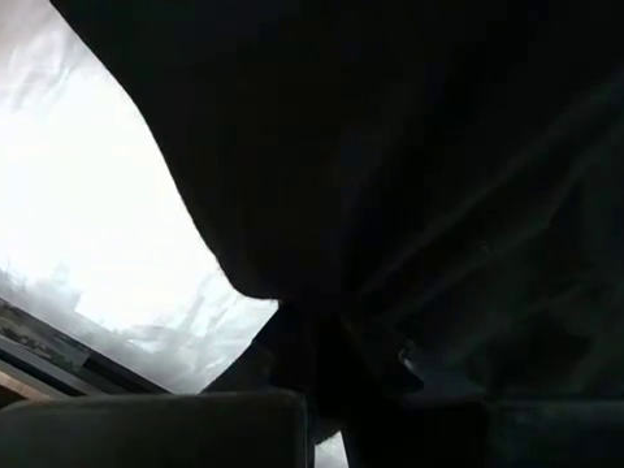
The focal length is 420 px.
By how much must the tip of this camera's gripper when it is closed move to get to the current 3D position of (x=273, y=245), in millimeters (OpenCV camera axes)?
(-17, -16, 46)

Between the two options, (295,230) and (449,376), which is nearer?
(449,376)

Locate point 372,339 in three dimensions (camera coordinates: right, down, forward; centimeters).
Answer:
(1.1, 1.9, 7.7)

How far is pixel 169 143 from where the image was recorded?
0.15m

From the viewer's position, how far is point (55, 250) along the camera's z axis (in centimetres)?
17.9

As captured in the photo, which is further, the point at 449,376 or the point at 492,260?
the point at 492,260

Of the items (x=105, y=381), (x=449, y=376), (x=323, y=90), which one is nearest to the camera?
(x=449, y=376)

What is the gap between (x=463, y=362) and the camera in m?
0.19

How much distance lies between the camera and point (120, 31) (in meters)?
0.14

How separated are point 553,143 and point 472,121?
3.3cm

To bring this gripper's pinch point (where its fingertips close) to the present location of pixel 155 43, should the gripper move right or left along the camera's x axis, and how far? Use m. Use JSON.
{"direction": "left", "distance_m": 0.055}

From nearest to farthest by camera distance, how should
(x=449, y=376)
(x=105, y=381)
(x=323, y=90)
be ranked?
(x=449, y=376)
(x=323, y=90)
(x=105, y=381)

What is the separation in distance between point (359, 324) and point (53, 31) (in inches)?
5.90

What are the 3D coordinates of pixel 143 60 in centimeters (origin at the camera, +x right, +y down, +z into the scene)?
(-5.8, -6.0, 14.1)

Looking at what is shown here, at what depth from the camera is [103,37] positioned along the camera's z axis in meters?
0.14

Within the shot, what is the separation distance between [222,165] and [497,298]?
0.418 ft

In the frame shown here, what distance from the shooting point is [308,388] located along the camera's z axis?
61 millimetres

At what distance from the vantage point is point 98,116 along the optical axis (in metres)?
0.16

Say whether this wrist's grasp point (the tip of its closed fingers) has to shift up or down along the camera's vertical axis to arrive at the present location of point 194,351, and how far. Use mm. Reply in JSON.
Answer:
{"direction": "down", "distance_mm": 37}

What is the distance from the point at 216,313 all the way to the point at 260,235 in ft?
0.19

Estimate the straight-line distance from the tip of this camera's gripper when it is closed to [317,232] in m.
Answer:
0.05

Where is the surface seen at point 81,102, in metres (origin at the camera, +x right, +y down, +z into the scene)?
(-0.088, -0.050, 0.154)

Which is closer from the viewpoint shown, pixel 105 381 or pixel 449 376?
pixel 449 376

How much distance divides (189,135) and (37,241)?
0.300 feet

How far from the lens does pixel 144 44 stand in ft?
0.46

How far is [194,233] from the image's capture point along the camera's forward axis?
0.17 metres

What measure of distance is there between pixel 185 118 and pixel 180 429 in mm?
131
